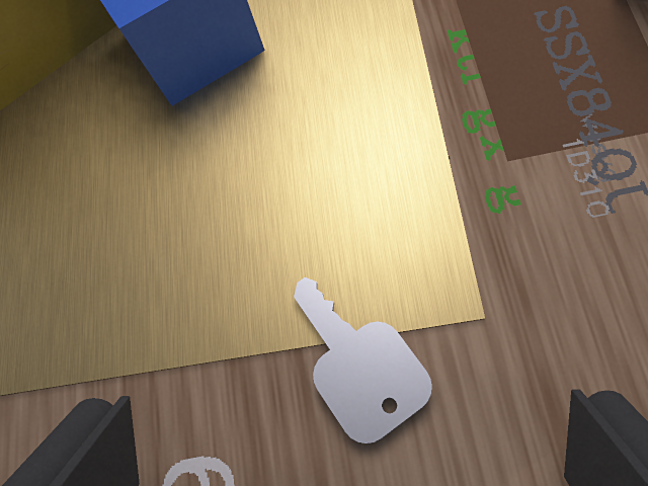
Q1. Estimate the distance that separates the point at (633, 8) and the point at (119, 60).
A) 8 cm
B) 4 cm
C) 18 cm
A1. C

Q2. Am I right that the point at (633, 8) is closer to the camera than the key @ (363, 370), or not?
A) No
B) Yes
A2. A

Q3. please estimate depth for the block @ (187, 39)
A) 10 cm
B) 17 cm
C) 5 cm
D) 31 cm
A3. B

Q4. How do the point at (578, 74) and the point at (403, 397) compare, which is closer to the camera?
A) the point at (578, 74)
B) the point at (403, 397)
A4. B

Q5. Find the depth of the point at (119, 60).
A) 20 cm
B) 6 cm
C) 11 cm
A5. A

